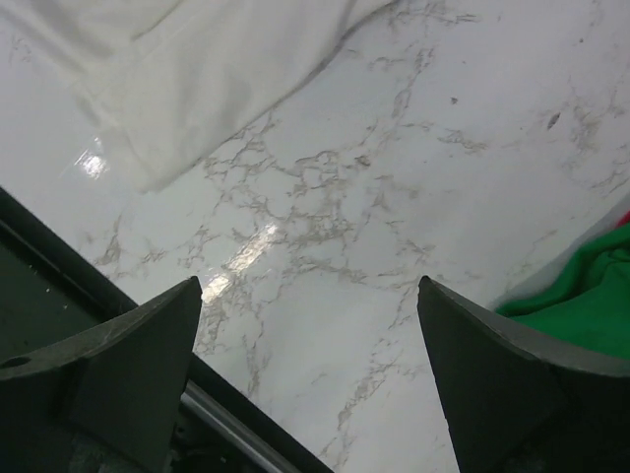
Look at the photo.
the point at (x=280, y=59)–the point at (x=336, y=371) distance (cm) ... 27.2
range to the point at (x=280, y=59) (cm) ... 28.0
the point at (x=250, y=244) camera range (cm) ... 32.5
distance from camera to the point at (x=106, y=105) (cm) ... 28.9
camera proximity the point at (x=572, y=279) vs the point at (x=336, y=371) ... point at (x=572, y=279)
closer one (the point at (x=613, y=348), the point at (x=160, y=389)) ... point at (x=160, y=389)
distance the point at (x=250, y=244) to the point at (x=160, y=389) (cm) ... 21.7
